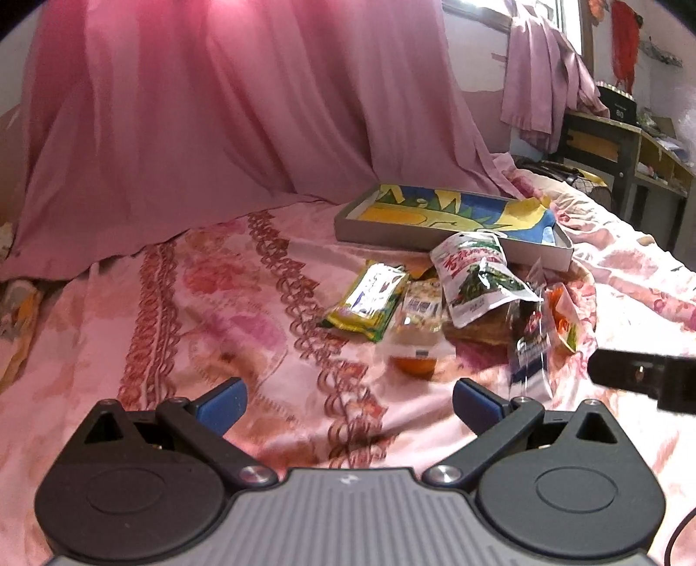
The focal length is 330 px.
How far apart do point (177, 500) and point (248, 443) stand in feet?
0.587

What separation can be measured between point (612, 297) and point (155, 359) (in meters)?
0.593

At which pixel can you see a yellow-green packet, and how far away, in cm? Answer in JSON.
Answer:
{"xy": [370, 301], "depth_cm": 33.8}

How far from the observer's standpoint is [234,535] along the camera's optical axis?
0.042 meters

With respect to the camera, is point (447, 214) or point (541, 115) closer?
point (447, 214)

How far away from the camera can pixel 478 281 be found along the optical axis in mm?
313

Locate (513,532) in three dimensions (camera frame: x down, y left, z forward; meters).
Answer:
(0.039, -0.028, 0.039)

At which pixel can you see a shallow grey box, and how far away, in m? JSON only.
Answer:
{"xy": [406, 236], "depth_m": 0.448}

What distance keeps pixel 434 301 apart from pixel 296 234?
0.959 feet

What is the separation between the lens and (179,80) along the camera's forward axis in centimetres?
48.2

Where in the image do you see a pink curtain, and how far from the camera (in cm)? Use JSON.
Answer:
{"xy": [218, 109], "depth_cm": 54.6}

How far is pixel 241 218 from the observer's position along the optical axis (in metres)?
0.549

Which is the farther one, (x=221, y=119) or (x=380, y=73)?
(x=380, y=73)

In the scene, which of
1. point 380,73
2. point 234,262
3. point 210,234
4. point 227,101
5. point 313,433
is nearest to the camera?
point 313,433

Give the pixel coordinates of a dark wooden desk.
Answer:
(609, 139)

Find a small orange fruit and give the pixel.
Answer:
[416,364]

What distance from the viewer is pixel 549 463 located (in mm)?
55

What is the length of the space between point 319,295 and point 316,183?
410 mm

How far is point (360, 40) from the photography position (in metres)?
0.538

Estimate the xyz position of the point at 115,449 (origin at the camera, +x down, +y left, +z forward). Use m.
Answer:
(0.036, 0.057, 0.057)

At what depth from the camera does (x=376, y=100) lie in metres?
0.644

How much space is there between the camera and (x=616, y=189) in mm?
708
